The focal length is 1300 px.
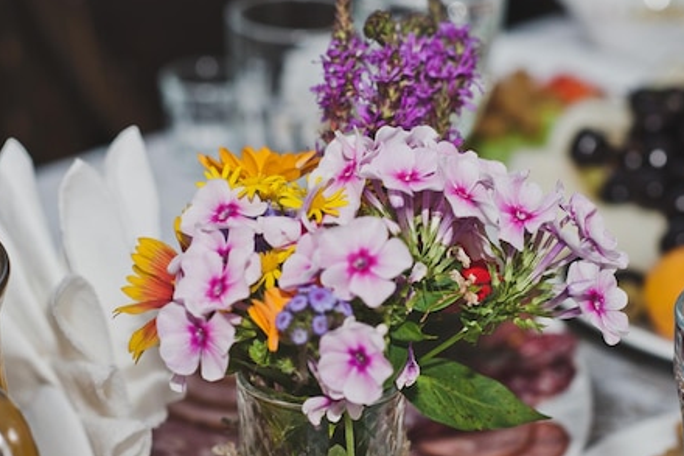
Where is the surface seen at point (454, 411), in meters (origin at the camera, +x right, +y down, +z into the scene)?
(0.05, 0.08, 0.57)

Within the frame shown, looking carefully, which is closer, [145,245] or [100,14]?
[145,245]

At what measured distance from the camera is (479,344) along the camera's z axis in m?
0.89

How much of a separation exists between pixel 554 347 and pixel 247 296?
1.37ft

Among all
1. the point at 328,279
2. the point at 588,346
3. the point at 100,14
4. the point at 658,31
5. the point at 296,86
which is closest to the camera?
the point at 328,279

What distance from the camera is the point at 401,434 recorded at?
59 centimetres

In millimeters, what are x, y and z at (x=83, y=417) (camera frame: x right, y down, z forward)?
(-133, 97, 668)

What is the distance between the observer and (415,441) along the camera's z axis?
78 centimetres

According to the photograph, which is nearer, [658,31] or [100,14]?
[658,31]

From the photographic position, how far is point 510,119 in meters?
1.22

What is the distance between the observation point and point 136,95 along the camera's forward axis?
1914 millimetres

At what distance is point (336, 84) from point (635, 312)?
18.5 inches

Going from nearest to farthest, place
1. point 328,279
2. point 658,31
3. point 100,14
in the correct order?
point 328,279, point 658,31, point 100,14

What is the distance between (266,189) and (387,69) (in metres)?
0.08

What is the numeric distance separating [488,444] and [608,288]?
25cm

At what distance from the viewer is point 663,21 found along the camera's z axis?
58.5 inches

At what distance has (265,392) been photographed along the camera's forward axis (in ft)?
1.83

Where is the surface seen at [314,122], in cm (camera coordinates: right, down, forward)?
(-2, -9, 109)

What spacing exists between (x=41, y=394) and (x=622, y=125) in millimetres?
670

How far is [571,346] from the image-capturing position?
0.90m

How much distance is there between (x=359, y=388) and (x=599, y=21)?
3.52ft

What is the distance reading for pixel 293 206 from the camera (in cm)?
55
